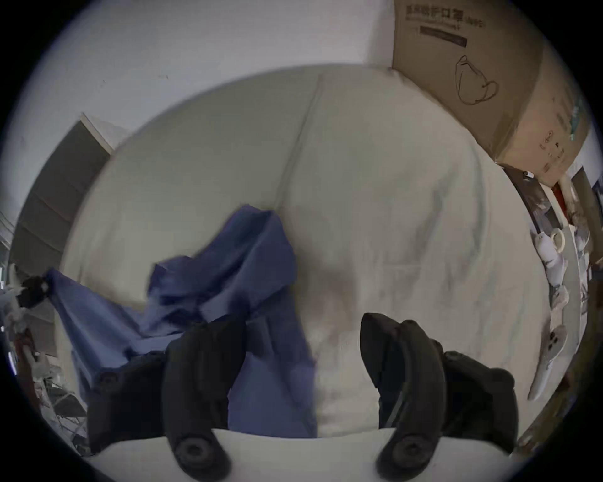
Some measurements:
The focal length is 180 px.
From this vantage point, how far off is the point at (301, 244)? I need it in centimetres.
I'd say 14.9 centimetres.
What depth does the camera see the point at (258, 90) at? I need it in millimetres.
It's about 319 millimetres away.
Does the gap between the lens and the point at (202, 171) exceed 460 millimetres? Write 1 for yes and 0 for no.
0
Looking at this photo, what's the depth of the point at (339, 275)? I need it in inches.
5.3 inches from the camera.
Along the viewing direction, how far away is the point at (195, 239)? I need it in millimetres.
It's about 165 millimetres away.
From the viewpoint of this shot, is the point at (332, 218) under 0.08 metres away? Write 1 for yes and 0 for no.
0
